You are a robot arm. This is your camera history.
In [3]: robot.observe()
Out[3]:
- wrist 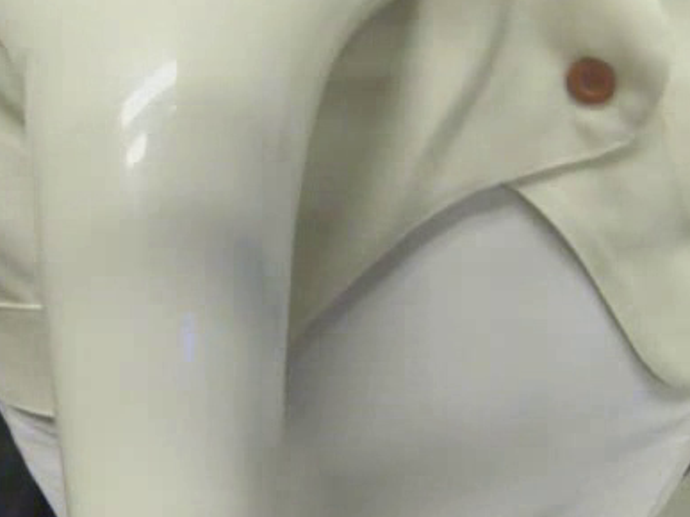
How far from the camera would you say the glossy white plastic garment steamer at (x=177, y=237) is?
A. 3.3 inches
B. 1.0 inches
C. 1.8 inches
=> A. 3.3 inches
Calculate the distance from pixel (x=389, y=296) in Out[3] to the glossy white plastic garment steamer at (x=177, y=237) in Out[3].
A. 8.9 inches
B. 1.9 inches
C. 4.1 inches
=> C. 4.1 inches
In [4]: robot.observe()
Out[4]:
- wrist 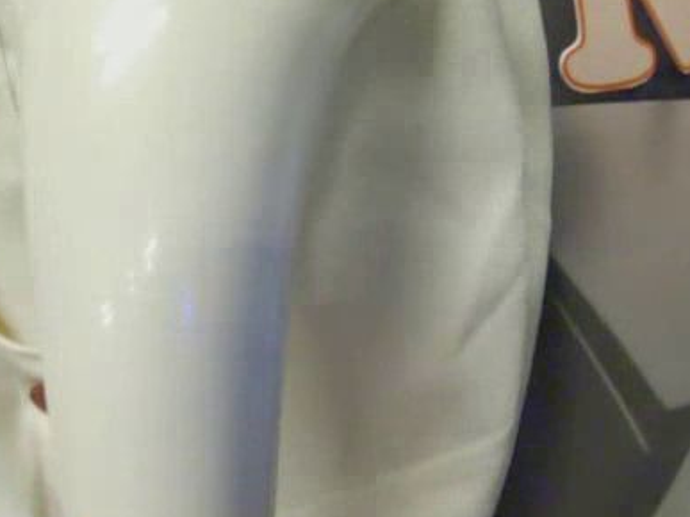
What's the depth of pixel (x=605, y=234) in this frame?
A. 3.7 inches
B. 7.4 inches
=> B. 7.4 inches
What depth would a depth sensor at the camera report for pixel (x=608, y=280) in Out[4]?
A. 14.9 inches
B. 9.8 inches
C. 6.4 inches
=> C. 6.4 inches
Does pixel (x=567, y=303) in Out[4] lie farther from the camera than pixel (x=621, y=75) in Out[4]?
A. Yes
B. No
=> B. No
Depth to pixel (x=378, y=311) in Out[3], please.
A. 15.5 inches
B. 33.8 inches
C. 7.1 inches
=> C. 7.1 inches
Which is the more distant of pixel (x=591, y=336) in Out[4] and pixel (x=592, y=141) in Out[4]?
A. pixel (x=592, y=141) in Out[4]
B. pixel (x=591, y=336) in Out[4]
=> A. pixel (x=592, y=141) in Out[4]
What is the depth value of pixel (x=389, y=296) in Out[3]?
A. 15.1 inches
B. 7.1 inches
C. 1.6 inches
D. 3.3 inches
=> B. 7.1 inches
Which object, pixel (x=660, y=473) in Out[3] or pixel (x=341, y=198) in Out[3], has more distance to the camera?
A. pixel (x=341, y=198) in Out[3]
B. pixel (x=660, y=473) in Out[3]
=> B. pixel (x=660, y=473) in Out[3]
